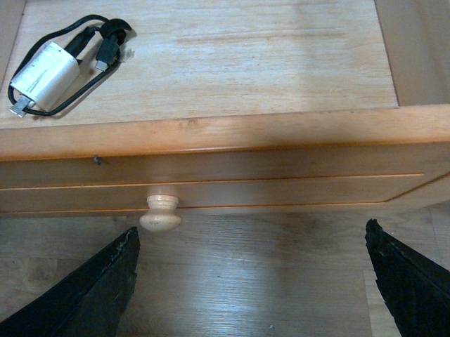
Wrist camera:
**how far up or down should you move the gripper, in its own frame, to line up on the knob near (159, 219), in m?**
0.032 m down

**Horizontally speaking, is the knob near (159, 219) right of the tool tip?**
no

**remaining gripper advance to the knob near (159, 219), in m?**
approximately 0.047 m

